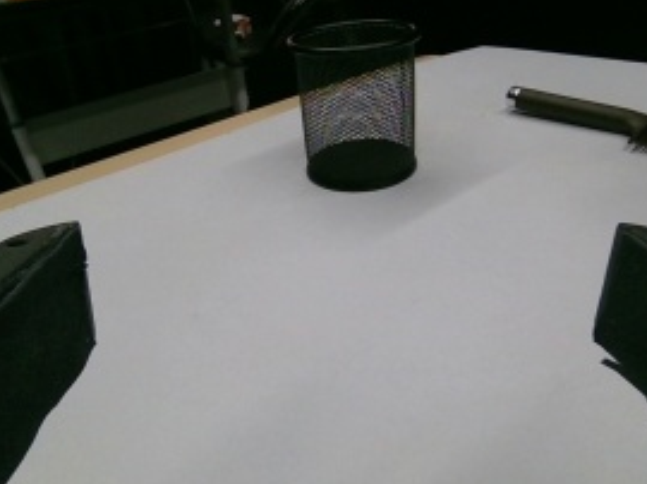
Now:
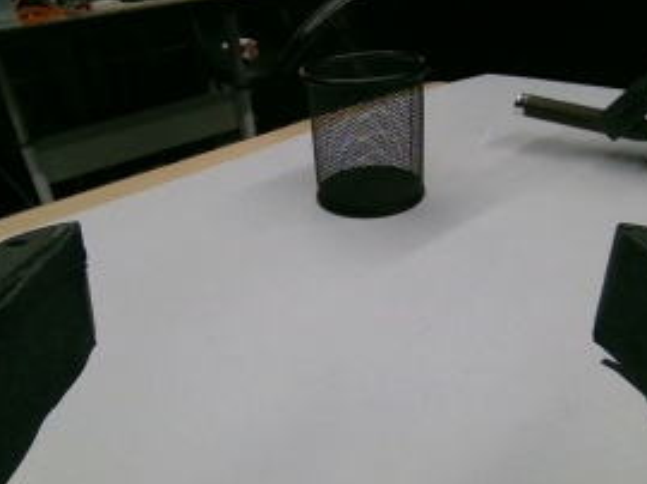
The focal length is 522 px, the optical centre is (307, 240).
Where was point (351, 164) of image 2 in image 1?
[341, 138]
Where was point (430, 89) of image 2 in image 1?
[421, 63]
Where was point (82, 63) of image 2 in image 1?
[72, 41]
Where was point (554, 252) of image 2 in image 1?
[547, 224]
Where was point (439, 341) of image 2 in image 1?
[429, 314]
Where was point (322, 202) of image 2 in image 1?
[311, 176]
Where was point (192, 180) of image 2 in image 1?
[181, 156]
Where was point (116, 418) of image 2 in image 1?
[99, 395]
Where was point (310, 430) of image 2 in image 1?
[296, 405]
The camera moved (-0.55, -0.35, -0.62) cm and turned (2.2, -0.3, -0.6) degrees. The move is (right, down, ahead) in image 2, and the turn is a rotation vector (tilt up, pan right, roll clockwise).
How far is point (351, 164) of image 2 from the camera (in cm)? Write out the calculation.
Match in image 1: (341, 138)
Lens distortion: small
With the camera's turn undone = (341, 138) rotated by (-2.2, 0.3, 0.6) degrees = (344, 159)
Shift in x = 344 − 351 = -7 px, too small to triangulate
Estimated depth ≈ 36.2 cm
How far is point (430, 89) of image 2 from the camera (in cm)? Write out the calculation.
Match in image 1: (421, 63)
Lens distortion: small
With the camera's turn undone = (421, 63) rotated by (-2.2, 0.3, 0.6) degrees = (424, 86)
Shift in x = 424 − 430 = -6 px, too small to triangulate
Estimated depth ≈ 66.5 cm
